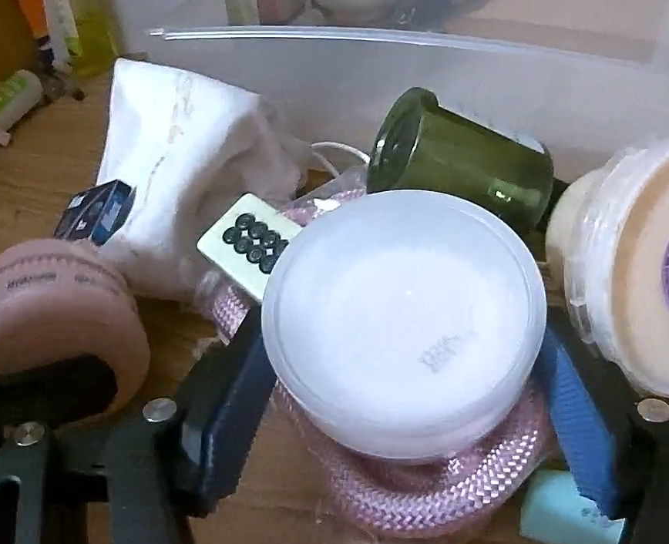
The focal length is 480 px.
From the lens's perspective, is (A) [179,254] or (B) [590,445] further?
(A) [179,254]

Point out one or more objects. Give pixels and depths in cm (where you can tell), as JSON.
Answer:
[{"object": "mahjong tile", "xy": [250, 245], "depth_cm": 13.6}, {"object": "green glass jar", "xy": [458, 156]}, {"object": "clear plastic bin", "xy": [450, 48]}, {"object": "white round lidded tub", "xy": [404, 310], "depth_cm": 10.1}]

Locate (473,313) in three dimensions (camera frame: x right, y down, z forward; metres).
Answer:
(0.029, 0.009, 0.096)

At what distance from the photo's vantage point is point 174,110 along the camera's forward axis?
16.5 centimetres

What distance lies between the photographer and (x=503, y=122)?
6.21 inches

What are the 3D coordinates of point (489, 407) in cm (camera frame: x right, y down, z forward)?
(2.9, 2.7, 8.7)

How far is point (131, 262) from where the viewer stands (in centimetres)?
15.2

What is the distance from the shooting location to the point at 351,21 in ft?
1.016

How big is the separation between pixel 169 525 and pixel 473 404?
5.8cm

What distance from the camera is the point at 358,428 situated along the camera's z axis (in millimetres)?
91

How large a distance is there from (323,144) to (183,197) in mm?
76

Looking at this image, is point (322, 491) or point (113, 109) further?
point (113, 109)

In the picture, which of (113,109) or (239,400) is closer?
(239,400)

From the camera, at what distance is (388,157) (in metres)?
0.146

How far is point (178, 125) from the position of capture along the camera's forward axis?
163 millimetres

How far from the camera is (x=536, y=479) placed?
0.112 m

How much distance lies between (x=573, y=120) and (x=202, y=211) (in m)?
0.131

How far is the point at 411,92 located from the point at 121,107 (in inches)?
4.88
